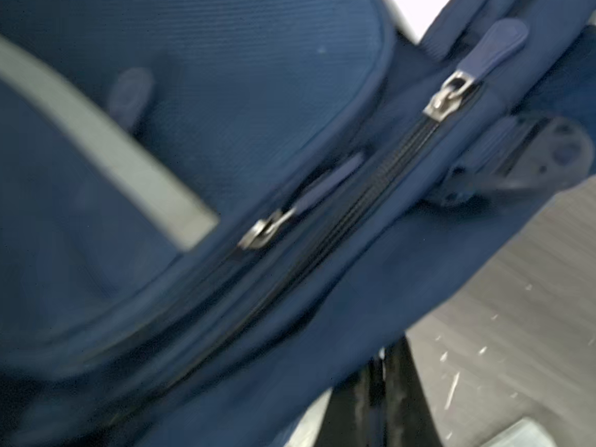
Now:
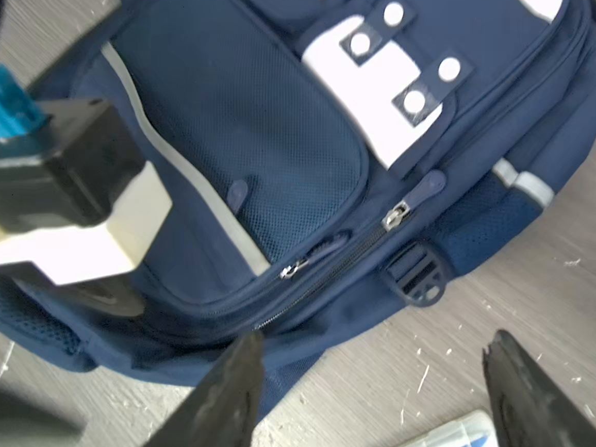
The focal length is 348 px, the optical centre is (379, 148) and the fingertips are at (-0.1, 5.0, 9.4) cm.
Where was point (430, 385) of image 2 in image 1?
[460, 398]
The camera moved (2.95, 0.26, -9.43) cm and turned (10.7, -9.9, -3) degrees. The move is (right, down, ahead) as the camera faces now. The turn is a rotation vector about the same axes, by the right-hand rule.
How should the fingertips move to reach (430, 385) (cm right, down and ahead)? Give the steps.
Same point in image 1: (460, 398)
Lens distortion: small
Without the rotation = (460, 398) rotated by (-10.7, 9.9, 3) degrees = (530, 542)
Shift in y = 542 − 385 = 157 px
Pixels from centre = 542 − 148 = 394 px
Depth = (focal length × move down − pixels from centre × move ahead) / shift = (348 × 0.26 − 394 × (-9.43)) / 157 = (90.48 − (-3715.42)) / 157 = 3805.9 / 157 = 24.2 cm
Right of the camera ≈ 3.6 cm
Down from the camera ≈ 15.5 cm
From the fingertips = (right, down, depth) − fingertips = (3.6, 15.5, 24.2) − (-0.1, 5.0, 9.4) = (3.7, 10.5, 14.8) cm
Is that point where the fingertips would close? no
